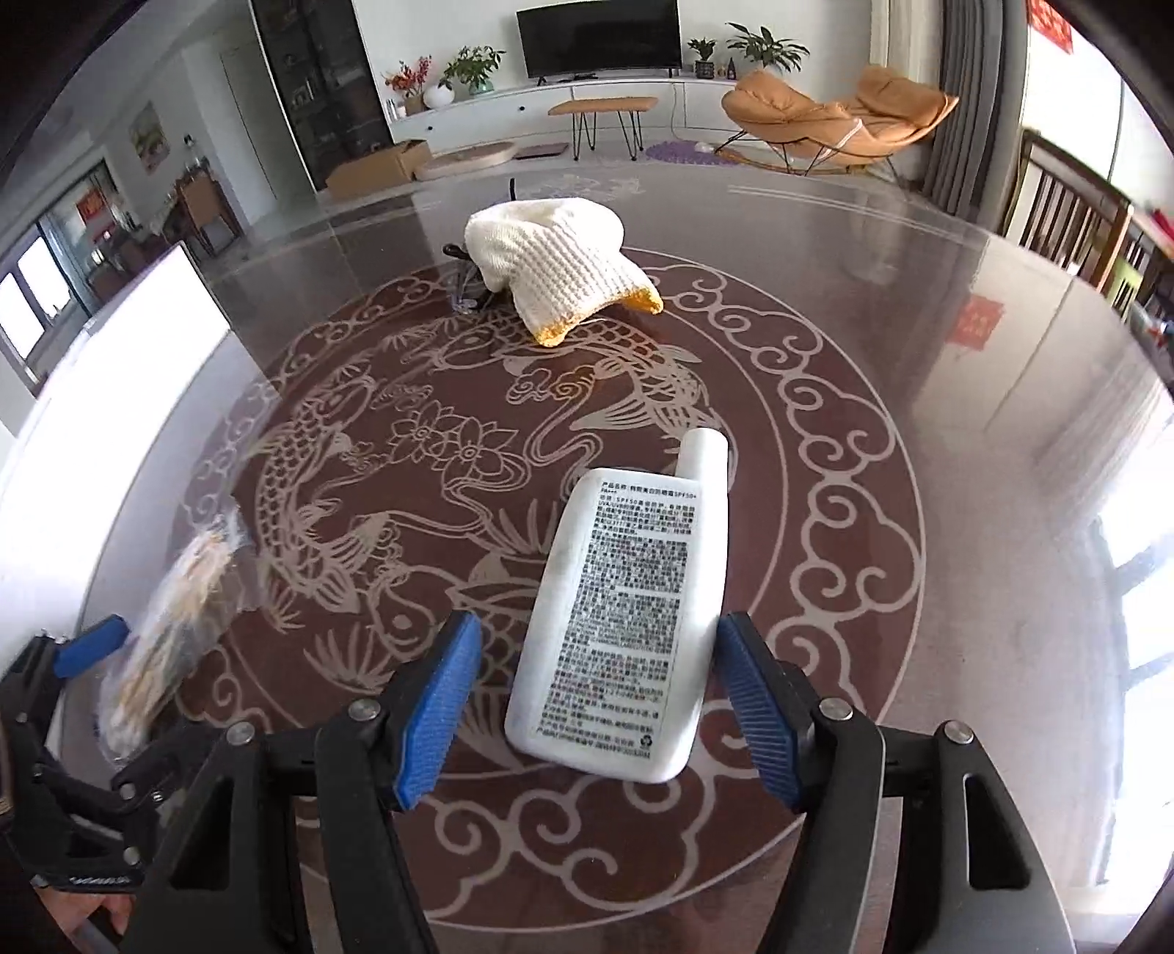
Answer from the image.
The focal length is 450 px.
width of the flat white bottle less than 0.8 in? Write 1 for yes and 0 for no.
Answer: 0
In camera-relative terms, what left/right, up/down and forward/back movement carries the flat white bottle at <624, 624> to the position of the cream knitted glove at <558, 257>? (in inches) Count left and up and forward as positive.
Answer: (0.9, 5.5, 2.4)
